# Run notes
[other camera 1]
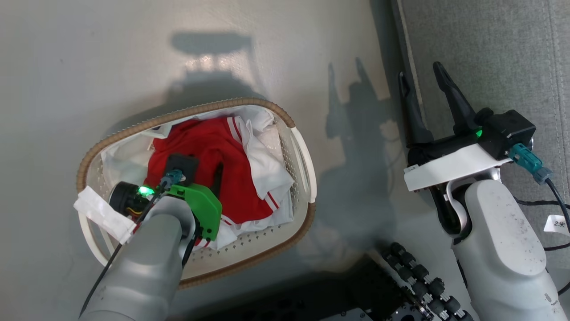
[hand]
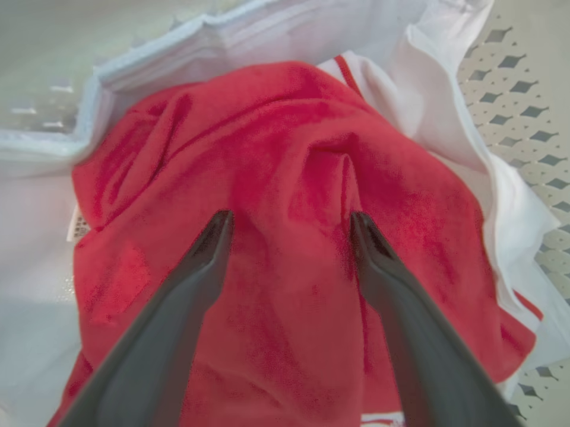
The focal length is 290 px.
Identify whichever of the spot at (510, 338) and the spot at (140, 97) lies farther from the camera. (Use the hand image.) It would be the spot at (510, 338).
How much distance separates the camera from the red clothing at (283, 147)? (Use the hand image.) About 3.9 inches from the camera.
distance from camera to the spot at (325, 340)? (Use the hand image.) It's 3.8 inches away.
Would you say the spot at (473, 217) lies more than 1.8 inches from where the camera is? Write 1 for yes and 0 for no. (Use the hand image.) 1
